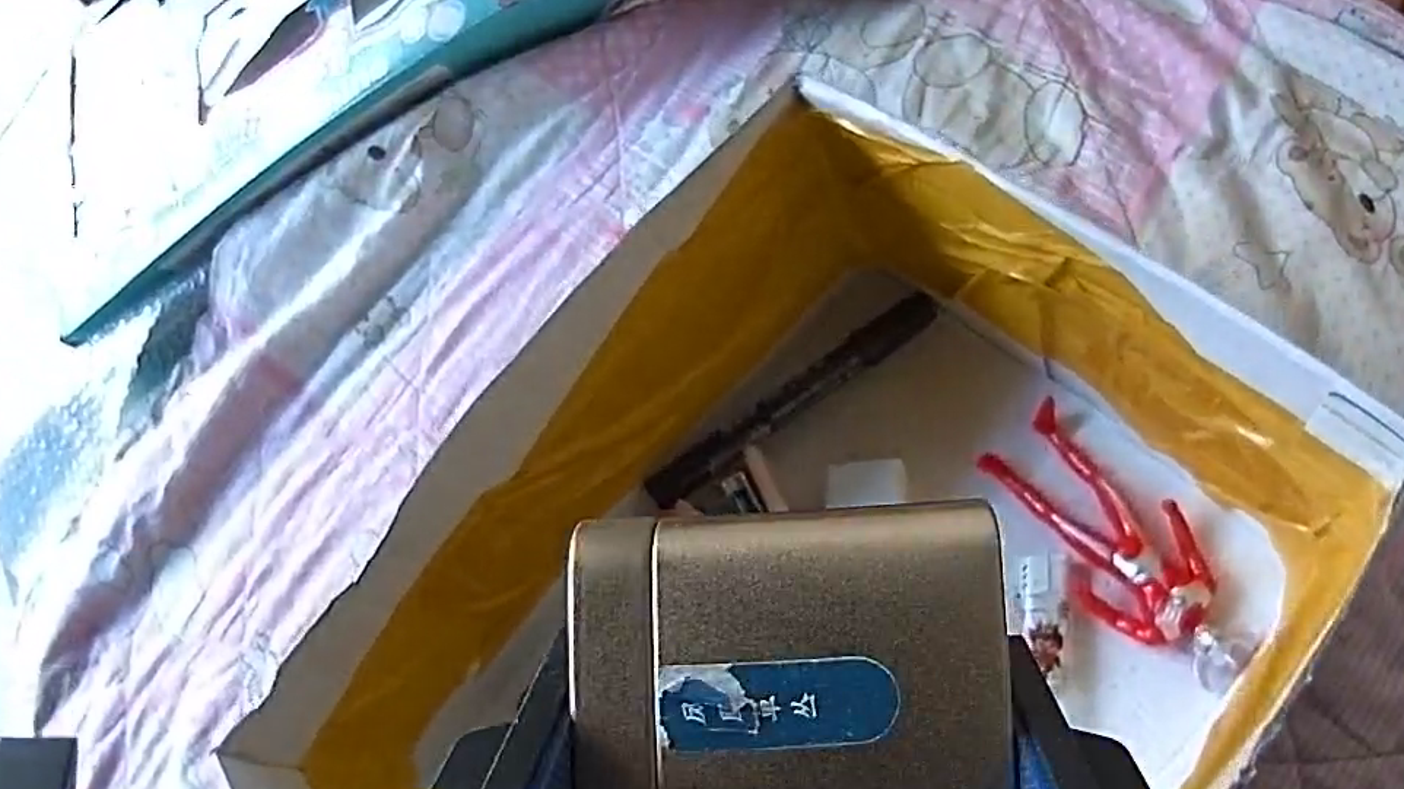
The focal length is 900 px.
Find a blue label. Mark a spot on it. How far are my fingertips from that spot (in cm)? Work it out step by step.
Where the fingertips would meet: pixel (791, 668), depth ≈ 12.9 cm
Blue label: pixel (750, 702), depth ≈ 9.7 cm
Ahead = object depth - fingertip depth = 9.7 - 12.9 = -3.2 cm
Right of the fingertips ≈ -0.5 cm
Down from the fingertips ≈ -0.5 cm
Total distance = √(ahead² + right² + down²) = √((-3.2)² + (-0.5)² + (-0.5)²) = 3.3 cm
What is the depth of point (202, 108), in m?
0.483
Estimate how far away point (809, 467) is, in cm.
35.3
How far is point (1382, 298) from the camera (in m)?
0.307
